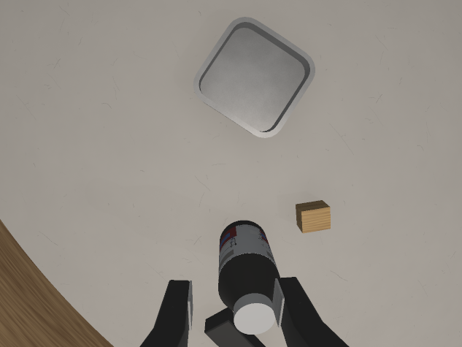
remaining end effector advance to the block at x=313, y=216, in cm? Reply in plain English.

Moving straight along its axis, the tool tip reaches the level of the block at x=313, y=216 after 17.7 centimeters.

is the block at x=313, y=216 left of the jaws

no

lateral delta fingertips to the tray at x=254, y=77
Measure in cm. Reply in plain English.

The lateral shift required before the jaws line up with the tray at x=254, y=77 is 3.7 centimeters right.

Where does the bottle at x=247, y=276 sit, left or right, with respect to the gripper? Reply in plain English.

For alignment with the bottle at x=247, y=276, the direction of travel is right.

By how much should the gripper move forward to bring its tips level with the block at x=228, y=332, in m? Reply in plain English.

Only counting the approach direction, the block at x=228, y=332 is forward of the fingertip plane by 0.172 meters.

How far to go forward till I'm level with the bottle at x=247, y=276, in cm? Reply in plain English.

Projected onto the approach axis, the distance from the fingertips to the bottle at x=247, y=276 comes to 9.4 centimeters.

